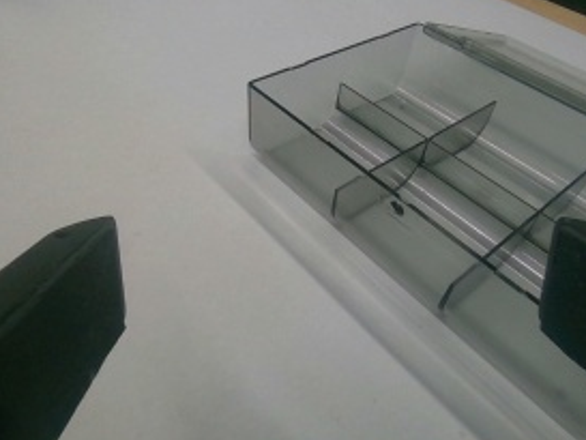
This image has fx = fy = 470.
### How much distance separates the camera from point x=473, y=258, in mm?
152 mm.

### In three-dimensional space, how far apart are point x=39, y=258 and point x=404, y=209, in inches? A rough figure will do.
5 in.

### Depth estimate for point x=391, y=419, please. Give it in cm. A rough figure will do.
16 cm.

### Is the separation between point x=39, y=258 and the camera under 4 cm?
No.

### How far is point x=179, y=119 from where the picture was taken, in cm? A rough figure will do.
26 cm.

